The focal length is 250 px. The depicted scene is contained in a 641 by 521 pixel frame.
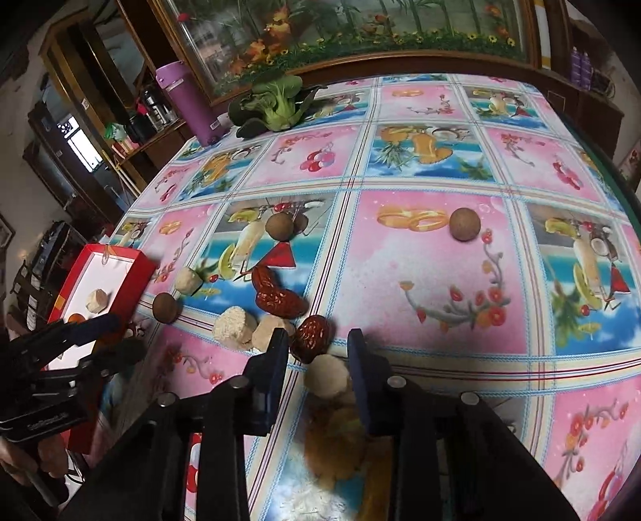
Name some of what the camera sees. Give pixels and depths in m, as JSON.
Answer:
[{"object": "red date", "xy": [313, 337], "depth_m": 0.123}, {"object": "box", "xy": [136, 277], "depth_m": 0.210}, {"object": "pale chunk", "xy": [327, 375], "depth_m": 0.107}]

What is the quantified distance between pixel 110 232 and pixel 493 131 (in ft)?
11.87

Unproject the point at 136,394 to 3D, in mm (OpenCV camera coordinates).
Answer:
(-152, 104, 147)

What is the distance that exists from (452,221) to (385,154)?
117mm

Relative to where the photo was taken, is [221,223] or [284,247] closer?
[284,247]

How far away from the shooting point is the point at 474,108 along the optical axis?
0.785 feet

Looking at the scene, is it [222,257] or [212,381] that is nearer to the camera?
[212,381]

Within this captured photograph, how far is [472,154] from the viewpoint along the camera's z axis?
18.7cm

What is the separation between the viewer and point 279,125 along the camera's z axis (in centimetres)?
31.6

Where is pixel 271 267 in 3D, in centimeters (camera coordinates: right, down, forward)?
(-3.3, -0.2, 17.8)

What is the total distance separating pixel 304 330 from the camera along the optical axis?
0.412 feet

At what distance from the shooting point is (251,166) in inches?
11.36

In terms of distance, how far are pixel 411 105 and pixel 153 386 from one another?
1.452 ft

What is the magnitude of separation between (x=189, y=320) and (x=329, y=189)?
0.528ft

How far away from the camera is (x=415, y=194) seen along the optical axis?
17.6 centimetres

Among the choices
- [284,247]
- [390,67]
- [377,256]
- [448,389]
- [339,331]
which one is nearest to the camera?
[448,389]

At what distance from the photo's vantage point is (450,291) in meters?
0.13

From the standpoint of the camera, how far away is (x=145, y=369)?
15.9 centimetres
